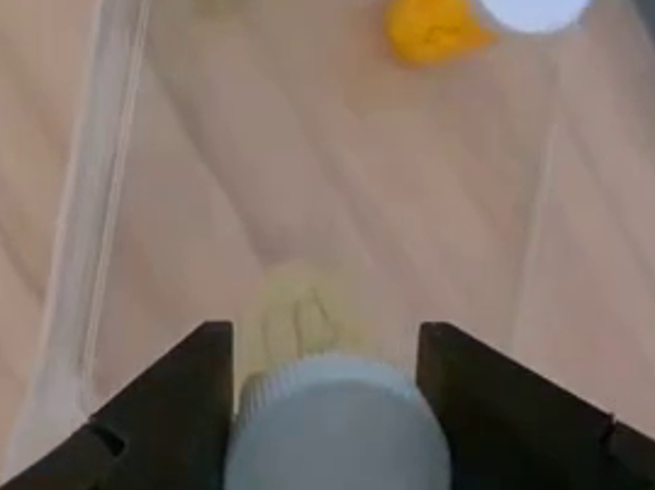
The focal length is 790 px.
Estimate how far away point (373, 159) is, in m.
0.222
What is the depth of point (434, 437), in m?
0.085
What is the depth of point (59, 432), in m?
0.209
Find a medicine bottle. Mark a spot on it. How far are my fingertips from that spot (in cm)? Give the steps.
Where the fingertips would meet: at (336, 349), depth: about 10.9 cm
Medicine bottle: at (332, 464), depth: about 8.3 cm
Forward = object depth - fingertip depth = 8.3 - 10.9 = -2.6 cm
Right of the fingertips: about -0.3 cm
Down from the fingertips: about 0.8 cm
Distance = sqrt(forward^2 + right^2 + down^2) = sqrt((-2.6)^2 + (-0.3)^2 + 0.8^2) = 2.7 cm
